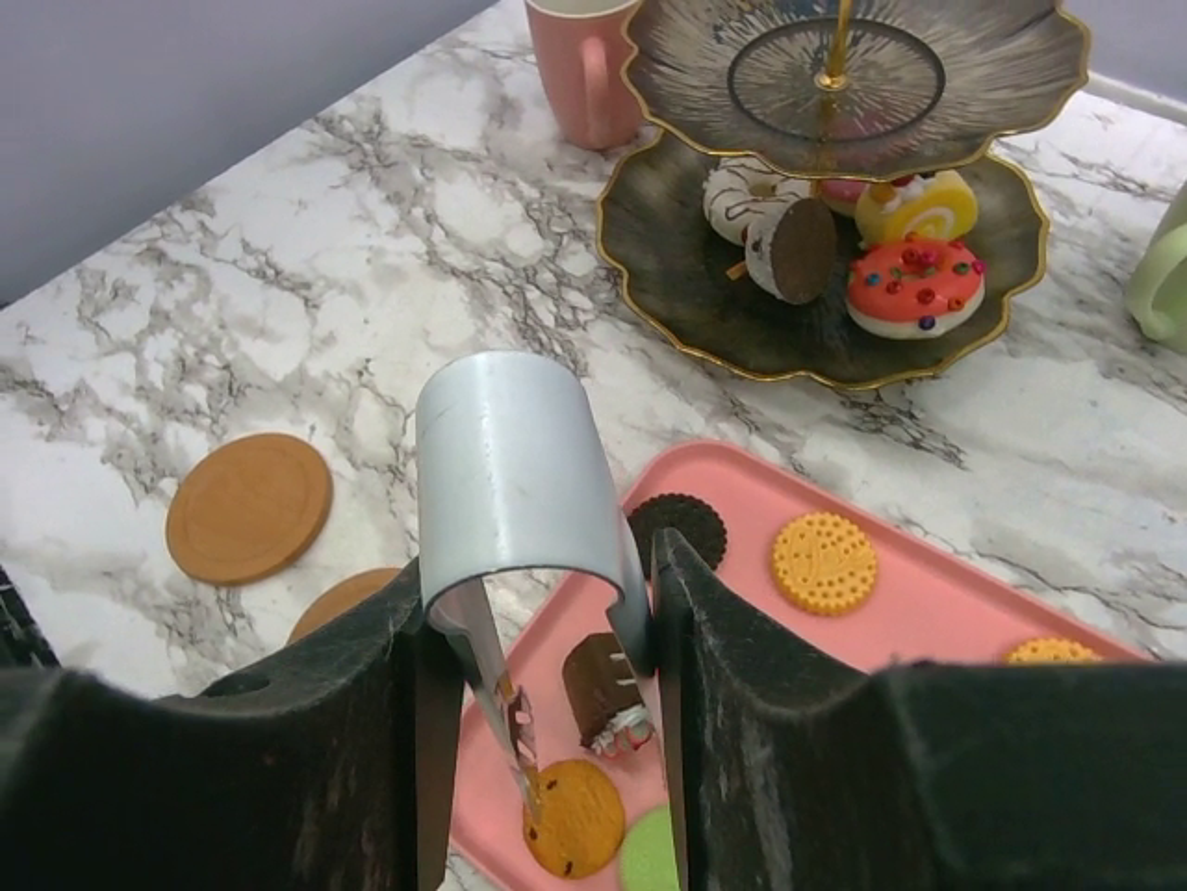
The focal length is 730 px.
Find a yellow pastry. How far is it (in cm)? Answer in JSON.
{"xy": [924, 205], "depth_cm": 39.9}
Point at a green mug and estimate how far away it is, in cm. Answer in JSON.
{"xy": [1147, 286], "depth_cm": 33.0}
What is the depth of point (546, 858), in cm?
28.5
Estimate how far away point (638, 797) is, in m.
0.30
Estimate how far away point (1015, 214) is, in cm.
40.6
